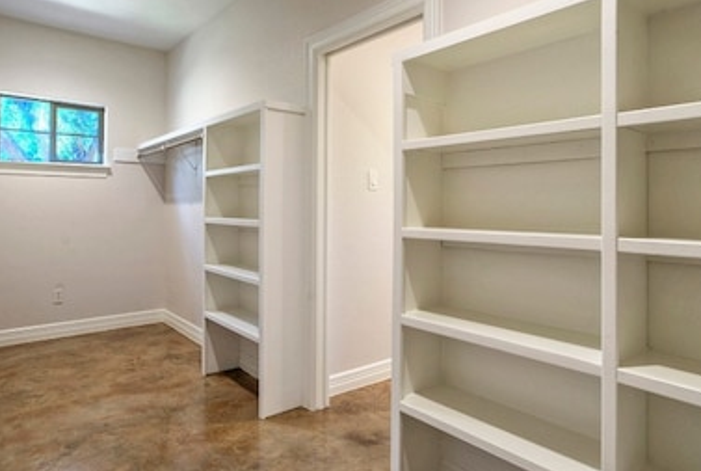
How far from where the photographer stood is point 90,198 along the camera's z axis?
13.6ft

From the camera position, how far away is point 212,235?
10.6ft

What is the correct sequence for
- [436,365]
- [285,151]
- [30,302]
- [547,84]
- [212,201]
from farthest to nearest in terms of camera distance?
[30,302]
[212,201]
[285,151]
[436,365]
[547,84]

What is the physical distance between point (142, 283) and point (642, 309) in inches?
171

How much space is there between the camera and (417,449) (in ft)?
6.28

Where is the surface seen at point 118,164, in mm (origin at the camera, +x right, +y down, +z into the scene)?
(-2376, -723, 4274)

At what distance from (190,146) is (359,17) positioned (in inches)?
93.5

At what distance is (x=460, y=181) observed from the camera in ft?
6.19

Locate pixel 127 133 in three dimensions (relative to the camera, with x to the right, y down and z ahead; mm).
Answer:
(-2312, -1057, 4326)

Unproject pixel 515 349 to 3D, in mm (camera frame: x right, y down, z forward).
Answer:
(506, 351, 1459)

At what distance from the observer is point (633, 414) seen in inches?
52.8

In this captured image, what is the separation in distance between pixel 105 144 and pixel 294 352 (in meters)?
3.05

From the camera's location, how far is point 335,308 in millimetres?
2928

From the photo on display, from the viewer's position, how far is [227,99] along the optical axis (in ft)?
11.4

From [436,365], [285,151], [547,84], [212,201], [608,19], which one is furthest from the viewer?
[212,201]

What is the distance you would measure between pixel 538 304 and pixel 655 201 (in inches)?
19.9

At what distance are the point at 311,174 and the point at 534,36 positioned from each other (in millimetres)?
1441

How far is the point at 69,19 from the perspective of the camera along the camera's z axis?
362 cm

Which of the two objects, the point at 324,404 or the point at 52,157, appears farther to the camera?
the point at 52,157

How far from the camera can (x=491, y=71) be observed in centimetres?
178

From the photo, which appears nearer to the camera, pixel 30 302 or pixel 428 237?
pixel 428 237

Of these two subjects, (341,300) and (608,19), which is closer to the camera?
(608,19)

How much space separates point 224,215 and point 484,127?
2123 millimetres
